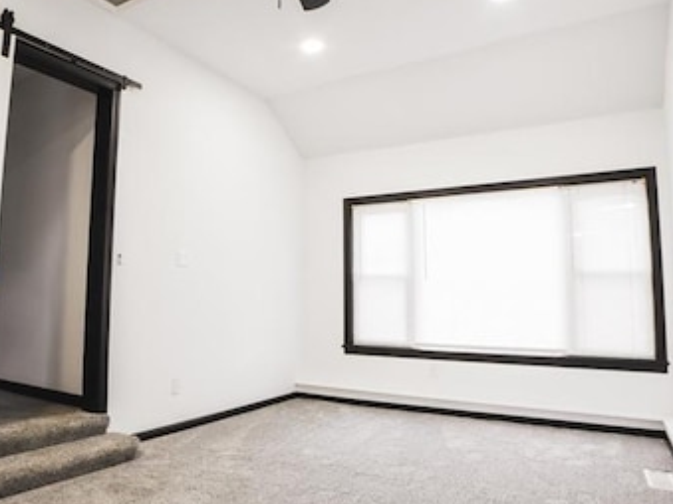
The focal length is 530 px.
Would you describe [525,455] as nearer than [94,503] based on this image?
No

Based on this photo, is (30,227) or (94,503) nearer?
(94,503)

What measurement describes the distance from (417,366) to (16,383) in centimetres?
349

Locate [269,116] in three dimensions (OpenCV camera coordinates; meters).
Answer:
(-0.69, -1.34, 5.11)

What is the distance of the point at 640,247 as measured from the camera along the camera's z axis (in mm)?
4471

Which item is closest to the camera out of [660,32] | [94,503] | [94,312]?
[94,503]

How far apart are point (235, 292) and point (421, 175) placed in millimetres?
2129

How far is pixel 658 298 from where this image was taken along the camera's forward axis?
14.3 feet

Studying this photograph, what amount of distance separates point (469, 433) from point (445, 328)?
1129mm

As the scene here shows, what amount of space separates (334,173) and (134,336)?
291cm

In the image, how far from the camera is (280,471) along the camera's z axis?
2974mm

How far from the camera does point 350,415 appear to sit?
4.63 m

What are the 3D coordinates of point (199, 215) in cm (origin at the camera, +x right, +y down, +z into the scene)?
(-112, -29, 410)

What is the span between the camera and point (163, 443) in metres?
3.38

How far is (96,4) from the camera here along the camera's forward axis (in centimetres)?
324

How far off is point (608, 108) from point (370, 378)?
307cm

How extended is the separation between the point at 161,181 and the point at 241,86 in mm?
1444

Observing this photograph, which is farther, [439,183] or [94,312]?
[439,183]

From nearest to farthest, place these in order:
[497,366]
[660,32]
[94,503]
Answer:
[94,503]
[660,32]
[497,366]

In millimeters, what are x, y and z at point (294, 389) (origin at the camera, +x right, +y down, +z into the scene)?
(-458, 1406, 5361)

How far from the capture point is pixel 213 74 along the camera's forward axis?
435 centimetres

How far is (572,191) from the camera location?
470 cm

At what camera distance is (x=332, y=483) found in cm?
283
